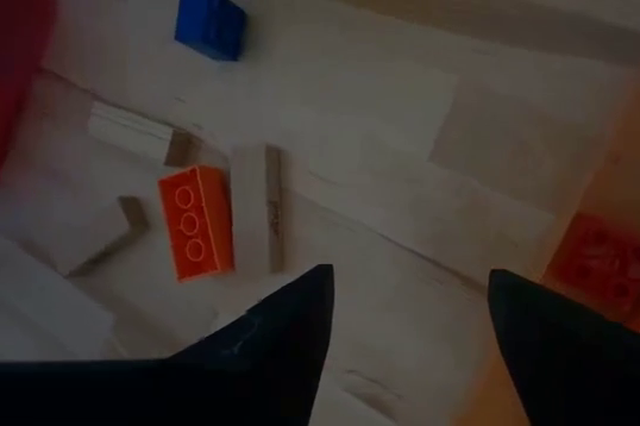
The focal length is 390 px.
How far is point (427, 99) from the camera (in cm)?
20.7
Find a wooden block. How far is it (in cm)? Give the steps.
Location: (139, 135)
Edges: (134, 151), (145, 118)
Span in pixels = sqrt((145 - 134)**2 + (151 - 118)**2) = 35 px
True span ~ 2.2 cm
Distance = focal length * true span / span in pixels = 390 * 2.2 / 35 = 24.5 cm
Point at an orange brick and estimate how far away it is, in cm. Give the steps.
Location: (192, 189)
Edges: (188, 170), (209, 273)
Span in pixels = sqrt((209 - 188)**2 + (273 - 170)**2) = 105 px
True span ~ 6.2 cm
Distance = focal length * true span / span in pixels = 390 * 6.2 / 105 = 23.0 cm
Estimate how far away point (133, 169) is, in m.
0.268
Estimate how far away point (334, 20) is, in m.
0.222
